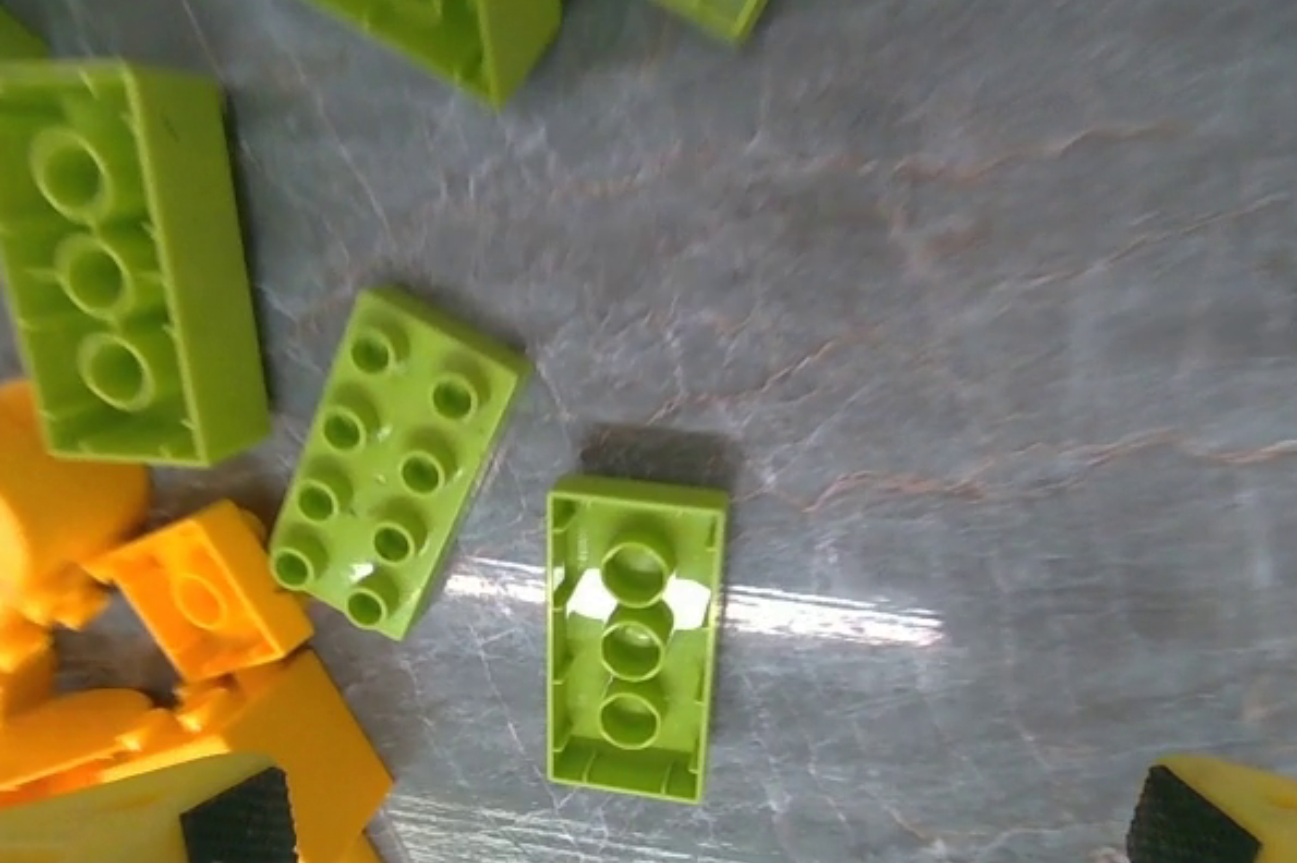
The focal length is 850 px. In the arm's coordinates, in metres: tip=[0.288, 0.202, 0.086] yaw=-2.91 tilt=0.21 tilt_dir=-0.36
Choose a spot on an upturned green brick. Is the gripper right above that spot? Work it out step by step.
Upturned green brick: at (633, 637)
Where the gripper would land: (775, 531)
Gap right in the image ~ -0.027 m
Gap up in the image ~ -0.021 m
Image right, in the arm's axes = (cos(yaw), sin(yaw)) = (cos(-2.91), sin(-2.91)) = (-0.973, -0.230)
Image up, in the arm's axes = (-sin(yaw), cos(yaw)) = (0.230, -0.973)
Move = gap right * image right + gap up * image up = -0.027 * (-0.973, -0.230) + (-0.021) * (0.230, -0.973) = (0.021, 0.027) m
Target = tip + move = (0.288, 0.202) + (0.021, 0.027) = (0.309, 0.229) m
Length of the move = sqrt(0.021**2 + 0.027**2) = 0.034 m
Lined up (within 0.02 m)? 0.034 >= 0.02, so no
